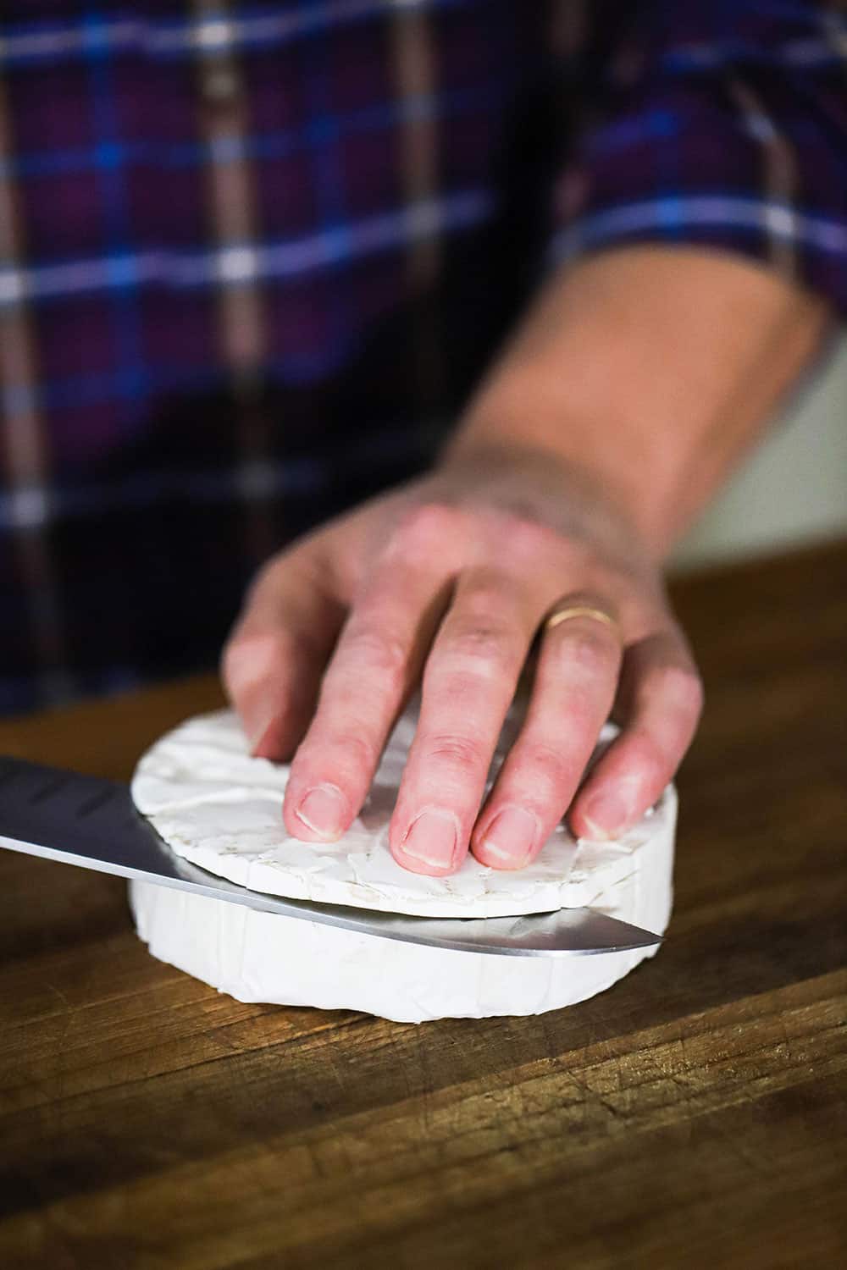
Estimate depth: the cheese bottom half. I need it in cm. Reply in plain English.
From the lens, the cheese bottom half is about 44.2 cm away.
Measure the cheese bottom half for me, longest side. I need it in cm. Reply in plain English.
Physically, the cheese bottom half is about 11.2 cm in length.
